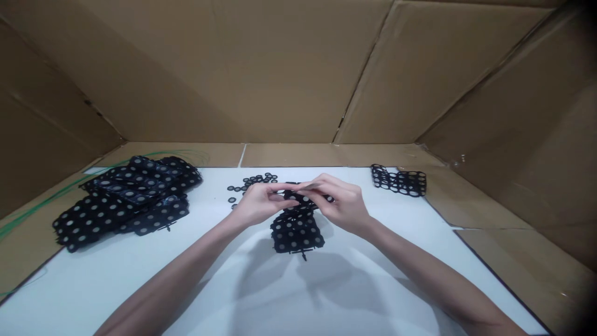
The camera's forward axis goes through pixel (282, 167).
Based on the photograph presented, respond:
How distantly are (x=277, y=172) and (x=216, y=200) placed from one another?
0.638ft

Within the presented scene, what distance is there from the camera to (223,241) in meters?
0.19

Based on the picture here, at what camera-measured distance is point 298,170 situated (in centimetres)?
46.1

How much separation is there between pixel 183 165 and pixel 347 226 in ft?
1.35

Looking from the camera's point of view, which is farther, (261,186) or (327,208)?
(261,186)

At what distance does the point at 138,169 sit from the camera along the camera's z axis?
321 millimetres

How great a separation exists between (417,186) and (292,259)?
16.50 inches

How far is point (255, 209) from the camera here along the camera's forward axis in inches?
7.83

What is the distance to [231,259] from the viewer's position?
264 millimetres

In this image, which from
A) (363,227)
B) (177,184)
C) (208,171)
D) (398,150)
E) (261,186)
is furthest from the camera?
(398,150)

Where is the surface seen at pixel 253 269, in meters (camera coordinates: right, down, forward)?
(-0.050, 0.233, 0.253)

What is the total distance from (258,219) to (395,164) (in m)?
0.52

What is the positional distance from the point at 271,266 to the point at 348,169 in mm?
381

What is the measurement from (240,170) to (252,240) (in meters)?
0.25

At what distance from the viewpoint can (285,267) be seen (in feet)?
0.84

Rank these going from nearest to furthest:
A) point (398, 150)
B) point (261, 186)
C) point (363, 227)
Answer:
point (363, 227), point (261, 186), point (398, 150)

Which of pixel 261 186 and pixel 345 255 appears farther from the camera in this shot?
pixel 345 255

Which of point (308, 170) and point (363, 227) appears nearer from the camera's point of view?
point (363, 227)

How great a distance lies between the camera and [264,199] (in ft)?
0.69

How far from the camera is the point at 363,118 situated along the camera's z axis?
0.50 m

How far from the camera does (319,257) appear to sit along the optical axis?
10.61 inches

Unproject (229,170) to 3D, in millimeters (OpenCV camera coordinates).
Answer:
(-163, 12, 453)

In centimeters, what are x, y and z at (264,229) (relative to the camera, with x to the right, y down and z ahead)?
(-3.9, 17.1, 30.7)
